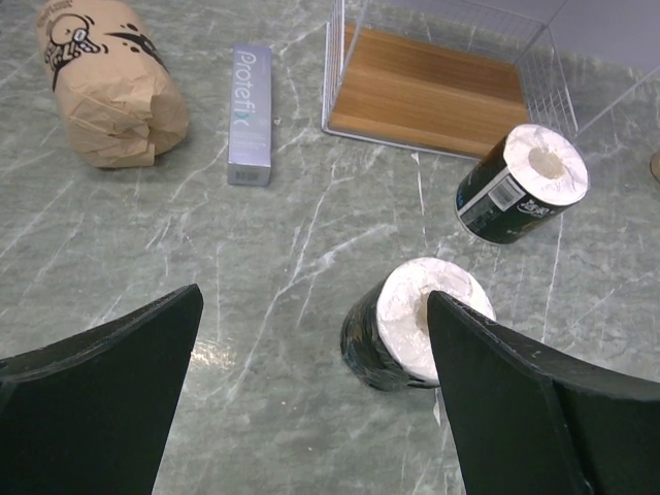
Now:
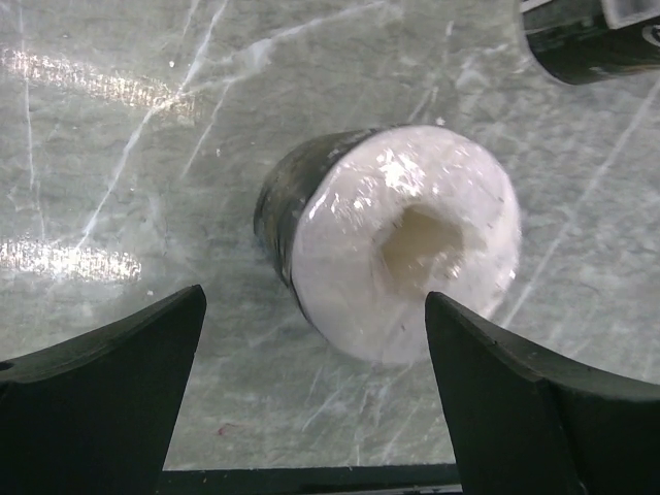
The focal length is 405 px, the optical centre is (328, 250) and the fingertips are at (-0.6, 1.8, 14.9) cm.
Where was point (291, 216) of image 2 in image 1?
[371, 309]
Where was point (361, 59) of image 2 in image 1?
[381, 252]
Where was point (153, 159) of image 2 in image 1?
[280, 319]
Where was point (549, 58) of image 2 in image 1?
[483, 233]
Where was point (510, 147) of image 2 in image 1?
[484, 284]
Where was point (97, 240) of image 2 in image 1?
[252, 370]
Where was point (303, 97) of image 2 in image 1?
[355, 276]
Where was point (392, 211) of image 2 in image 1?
[420, 295]
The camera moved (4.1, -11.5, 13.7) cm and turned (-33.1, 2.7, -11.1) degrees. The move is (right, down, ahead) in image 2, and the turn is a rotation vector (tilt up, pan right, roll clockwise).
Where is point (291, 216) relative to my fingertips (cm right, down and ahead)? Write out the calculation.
In image 1: (371, 309)
Lens distortion: small
Without the rotation = (371, 309) rotated by (33.1, -2.7, 11.1) degrees = (365, 71)
Shift in y = 71 - 216 = -145 px
Pixels from centre = 71 - 250 = -179 px
Depth = (focal length * move down - pixels from centre * move ahead) / shift = (405 * (-11.5) - (-179) * 13.7) / (-145) = (-4657.5 - (-2452.3)) / (-145) = -2205.2 / (-145) = 15.2 cm
Right of the camera = (x - centre x) * depth / focal length = (291 - 328) * 15.2 / 405 = -1.4 cm
Down from the camera = (y - centre y) * depth / focal length = (216 - 250) * 15.2 / 405 = -1.3 cm
From the fingertips = (right, down, depth) - fingertips = (-1.4, -1.3, 15.2) - (-0.6, 1.8, 14.9) = (-0.8, -3.1, 0.3) cm
Is that point where the fingertips would close? no
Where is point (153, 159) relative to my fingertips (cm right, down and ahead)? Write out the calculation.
In image 1: (280, 319)
Lens distortion: small
Without the rotation = (280, 319) rotated by (33.1, -2.7, 11.1) degrees = (266, 61)
Shift in x = 266 - 153 = 113 px
Pixels from centre = 266 - 328 = -62 px
Depth = (focal length * move right - pixels from centre * move ahead) / shift = (405 * 4.1 - (-62) * 13.7) / 113 = (1660.5 - (-849.4)) / 113 = 2509.9 / 113 = 22.2 cm
Right of the camera = (x - centre x) * depth / focal length = (153 - 328) * 22.2 / 405 = -9.6 cm
Down from the camera = (y - centre y) * depth / focal length = (159 - 250) * 22.2 / 405 = -5.0 cm
From the fingertips = (right, down, depth) - fingertips = (-9.6, -5.0, 22.2) - (-0.6, 1.8, 14.9) = (-9.0, -6.8, 7.3) cm
Is that point where the fingertips would close? no
